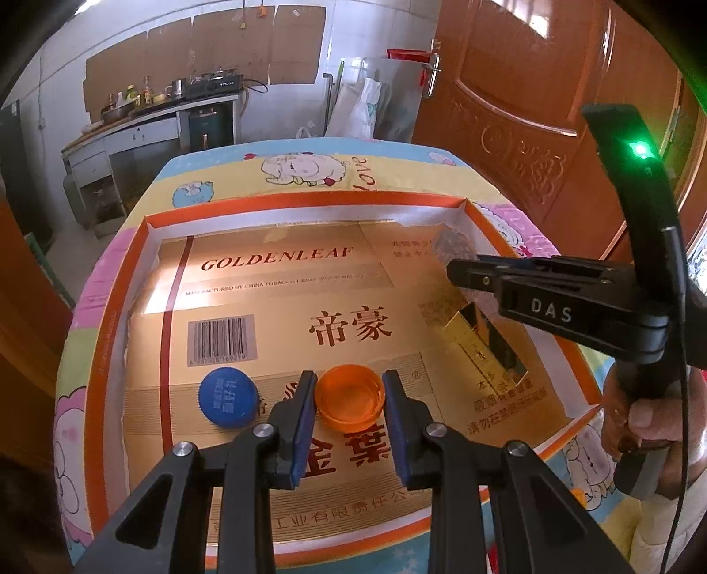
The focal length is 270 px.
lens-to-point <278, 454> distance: 2.8 inches
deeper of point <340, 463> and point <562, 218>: Point <562, 218>
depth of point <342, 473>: 4.5 inches
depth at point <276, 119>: 59.4 inches
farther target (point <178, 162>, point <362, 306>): Point <178, 162>
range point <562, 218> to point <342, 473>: 25.6 inches
